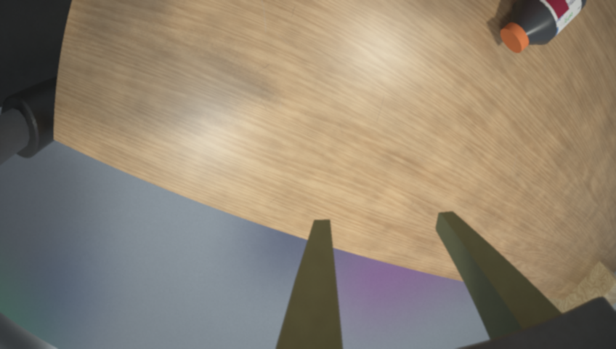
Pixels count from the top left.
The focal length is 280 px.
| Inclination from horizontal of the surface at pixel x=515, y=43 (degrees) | 89 |
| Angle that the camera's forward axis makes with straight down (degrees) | 30 |
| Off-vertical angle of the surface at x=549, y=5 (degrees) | 58 |
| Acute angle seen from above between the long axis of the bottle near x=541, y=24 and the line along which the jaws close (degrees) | 40 |
